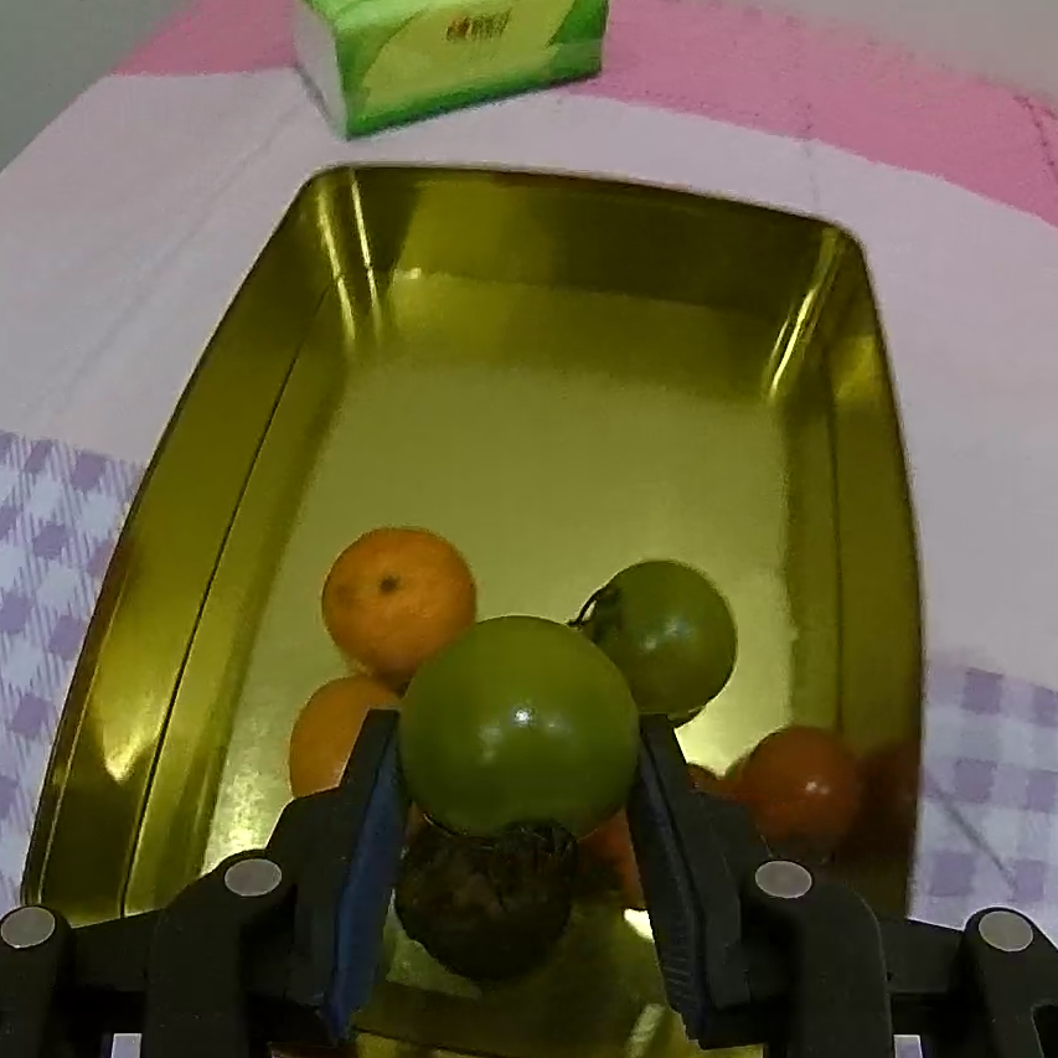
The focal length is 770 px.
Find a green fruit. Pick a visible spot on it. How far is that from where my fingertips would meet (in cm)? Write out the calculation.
Where the fingertips would meet: at (511, 731), depth: about 13.1 cm
Green fruit: at (520, 726), depth: about 9.8 cm
Ahead = object depth - fingertip depth = 9.8 - 13.1 = -3.3 cm
Right of the fingertips: about 0.1 cm
Down from the fingertips: about -0.9 cm
Distance = sqrt(ahead^2 + right^2 + down^2) = sqrt((-3.3)^2 + 0.1^2 + (-0.9)^2) = 3.4 cm
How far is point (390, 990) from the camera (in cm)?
15.3
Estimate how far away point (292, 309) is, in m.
0.22
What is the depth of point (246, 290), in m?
0.19
